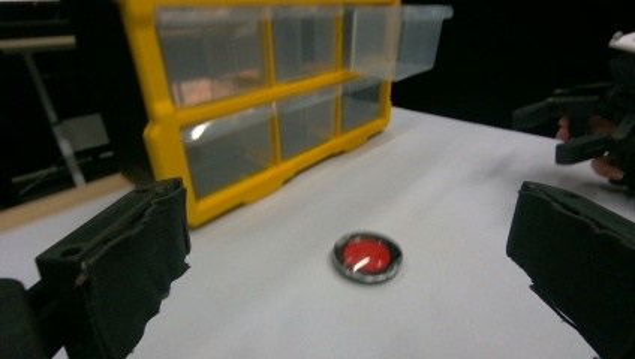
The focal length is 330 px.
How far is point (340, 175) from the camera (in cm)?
43.4
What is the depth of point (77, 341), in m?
0.058
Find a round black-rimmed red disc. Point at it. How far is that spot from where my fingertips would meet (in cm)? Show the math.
Where the fingertips would meet: at (345, 201), depth ≈ 11.4 cm
Round black-rimmed red disc: at (367, 255), depth ≈ 28.7 cm
Ahead = object depth - fingertip depth = 28.7 - 11.4 = 17.3 cm
Right of the fingertips ≈ 3.4 cm
Down from the fingertips ≈ 5.9 cm
Distance = √(ahead² + right² + down²) = √(17.3² + 3.4² + 5.9²) = 18.6 cm
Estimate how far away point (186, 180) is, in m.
0.304
